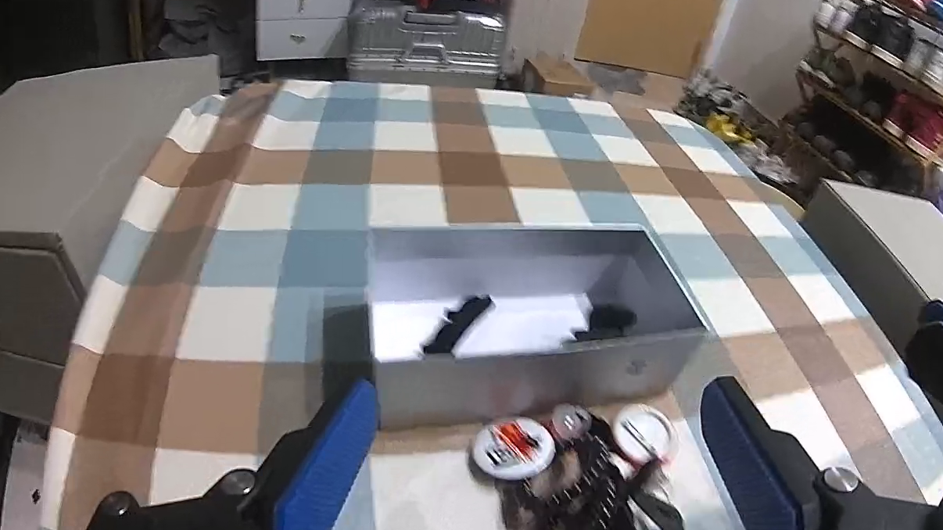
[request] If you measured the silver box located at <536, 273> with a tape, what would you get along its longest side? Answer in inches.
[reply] about 7.8 inches
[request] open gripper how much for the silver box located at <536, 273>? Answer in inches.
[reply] about 4.4 inches
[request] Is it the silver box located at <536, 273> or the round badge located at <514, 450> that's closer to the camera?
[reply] the round badge
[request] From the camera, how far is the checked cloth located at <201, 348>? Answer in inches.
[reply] about 9.4 inches
